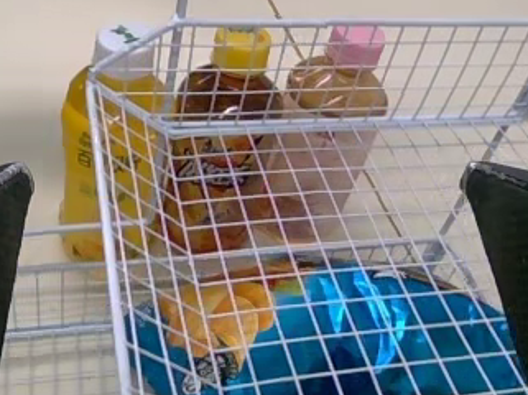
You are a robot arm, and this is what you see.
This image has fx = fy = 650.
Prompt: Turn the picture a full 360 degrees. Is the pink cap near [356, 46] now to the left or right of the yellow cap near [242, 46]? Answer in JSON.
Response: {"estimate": "right"}

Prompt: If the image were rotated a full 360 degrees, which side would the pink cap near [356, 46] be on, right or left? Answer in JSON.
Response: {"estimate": "right"}

